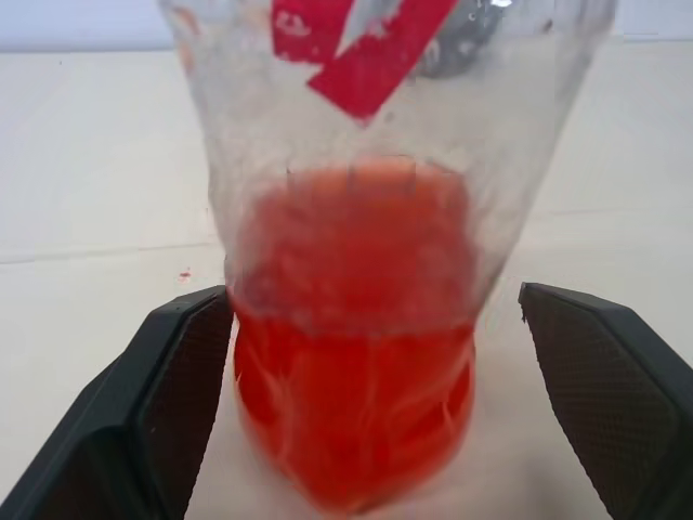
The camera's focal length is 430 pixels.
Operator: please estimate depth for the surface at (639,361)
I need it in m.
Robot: About 0.064 metres
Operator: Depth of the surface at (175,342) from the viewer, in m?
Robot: About 0.068 metres
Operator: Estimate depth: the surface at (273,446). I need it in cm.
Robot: About 8.2 centimetres
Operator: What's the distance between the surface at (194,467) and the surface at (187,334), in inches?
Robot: About 0.9 inches
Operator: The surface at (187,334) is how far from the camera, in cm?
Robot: About 7.2 centimetres
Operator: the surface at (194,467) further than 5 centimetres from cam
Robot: Yes
